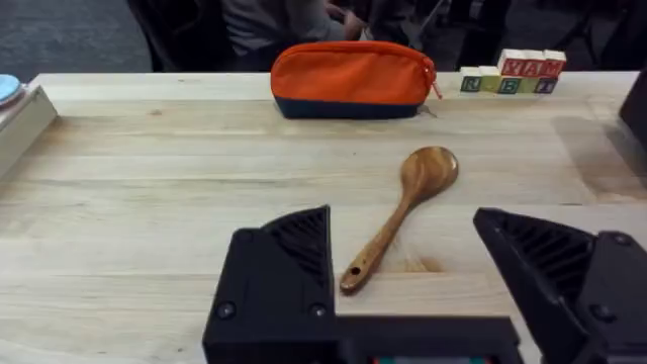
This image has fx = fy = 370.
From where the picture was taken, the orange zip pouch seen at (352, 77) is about five hundred twenty-four millimetres away.
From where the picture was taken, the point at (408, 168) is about four hundred sixty-two millimetres away.
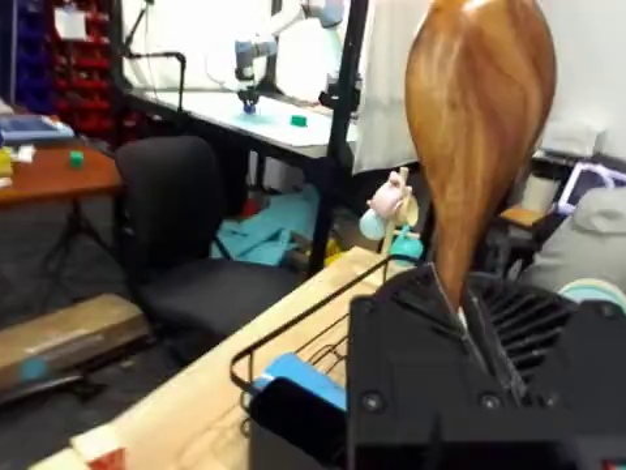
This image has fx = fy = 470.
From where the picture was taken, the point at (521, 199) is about two thousand sixty-seven millimetres away.
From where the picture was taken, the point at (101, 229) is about two thousand eight hundred thirty-two millimetres away.
